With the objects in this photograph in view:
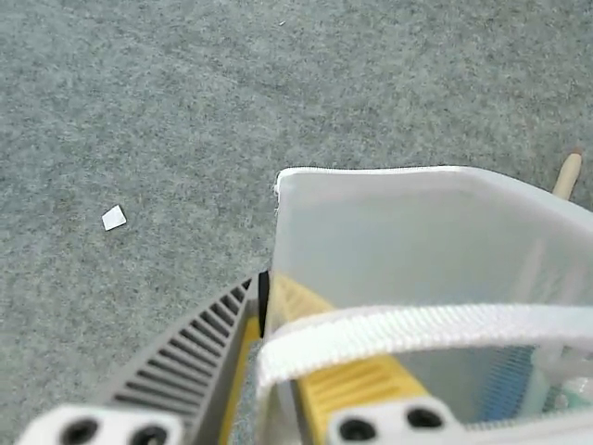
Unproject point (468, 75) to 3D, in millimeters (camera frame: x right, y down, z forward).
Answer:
(126, -99, 295)

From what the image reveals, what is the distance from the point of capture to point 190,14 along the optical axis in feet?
0.981

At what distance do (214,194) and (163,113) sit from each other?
66mm

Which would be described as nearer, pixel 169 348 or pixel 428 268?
pixel 169 348

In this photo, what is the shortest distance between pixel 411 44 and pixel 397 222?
137mm

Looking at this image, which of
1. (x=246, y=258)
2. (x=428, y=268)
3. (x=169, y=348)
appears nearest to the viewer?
(x=169, y=348)

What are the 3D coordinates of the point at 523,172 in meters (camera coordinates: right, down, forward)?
(0.158, -0.030, 0.283)

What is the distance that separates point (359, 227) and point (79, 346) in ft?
0.600

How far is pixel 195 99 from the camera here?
28.8 centimetres

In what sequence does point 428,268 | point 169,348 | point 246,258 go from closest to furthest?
point 169,348 < point 428,268 < point 246,258

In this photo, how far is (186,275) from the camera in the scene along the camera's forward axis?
0.873ft

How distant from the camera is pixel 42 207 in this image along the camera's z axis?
0.273 meters

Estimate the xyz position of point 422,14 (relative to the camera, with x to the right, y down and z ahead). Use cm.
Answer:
(9.7, -14.4, 30.2)

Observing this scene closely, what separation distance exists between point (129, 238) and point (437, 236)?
189 mm

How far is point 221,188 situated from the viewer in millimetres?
277

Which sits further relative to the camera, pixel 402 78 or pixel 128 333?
pixel 402 78

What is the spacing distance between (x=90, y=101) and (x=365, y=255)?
0.209 metres

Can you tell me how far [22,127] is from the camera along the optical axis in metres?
0.283

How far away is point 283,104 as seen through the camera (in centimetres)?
28.8

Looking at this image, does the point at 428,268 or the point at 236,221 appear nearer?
the point at 428,268

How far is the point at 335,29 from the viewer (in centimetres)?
29.9

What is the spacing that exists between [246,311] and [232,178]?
0.173 m

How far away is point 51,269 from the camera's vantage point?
0.266 metres
